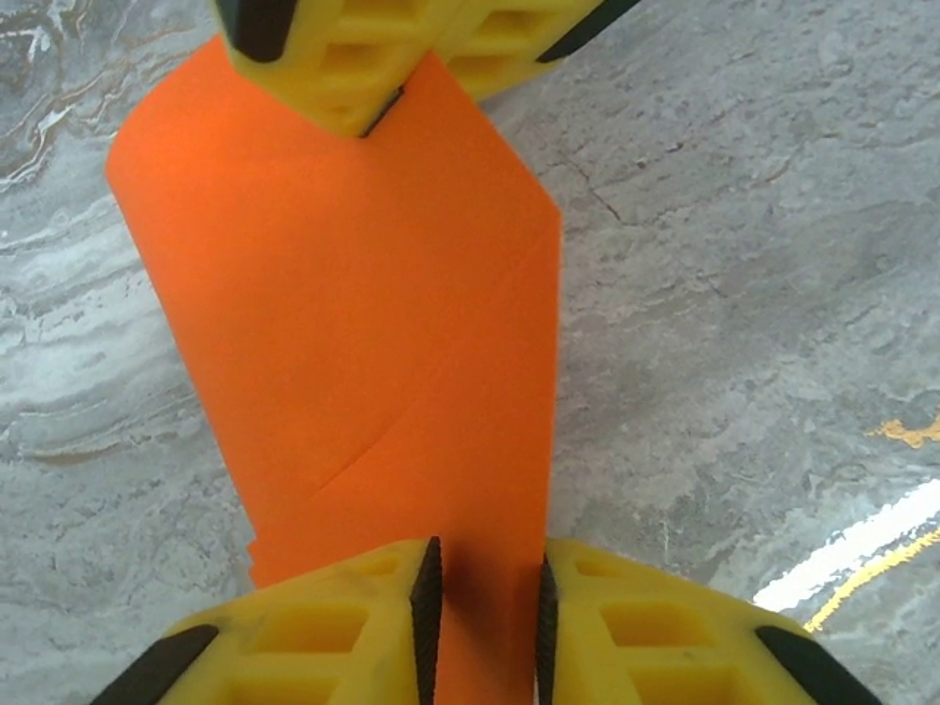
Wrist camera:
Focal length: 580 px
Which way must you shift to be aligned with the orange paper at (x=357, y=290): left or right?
Left
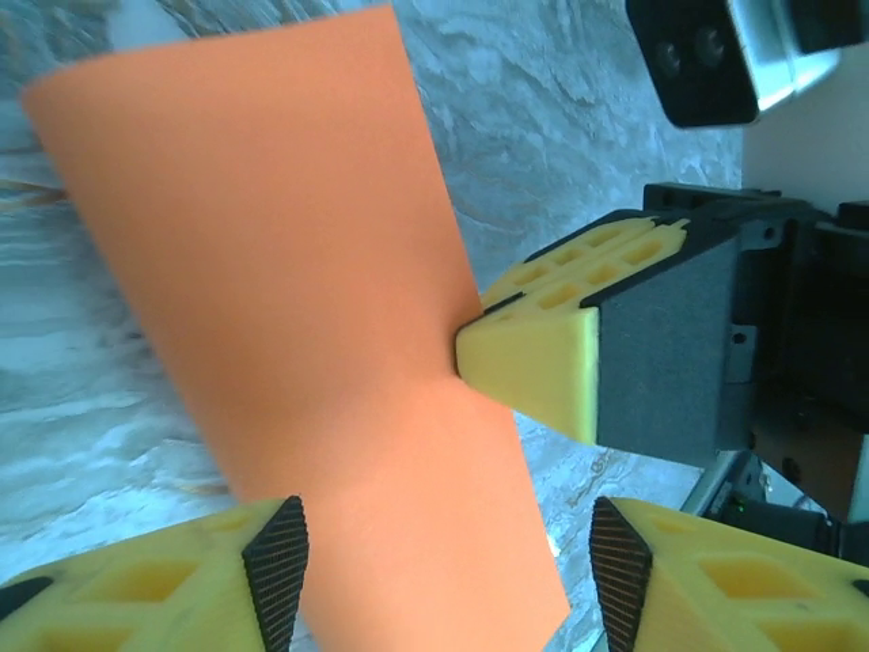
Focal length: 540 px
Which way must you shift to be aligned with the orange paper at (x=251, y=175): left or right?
Left
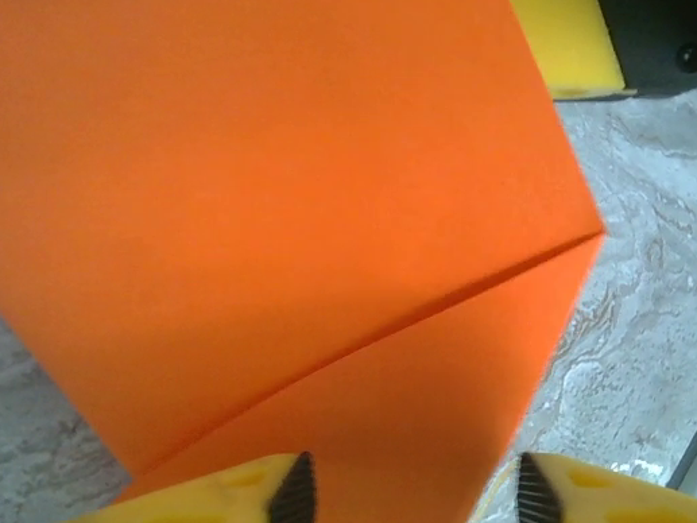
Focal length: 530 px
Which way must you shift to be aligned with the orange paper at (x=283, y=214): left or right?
Left
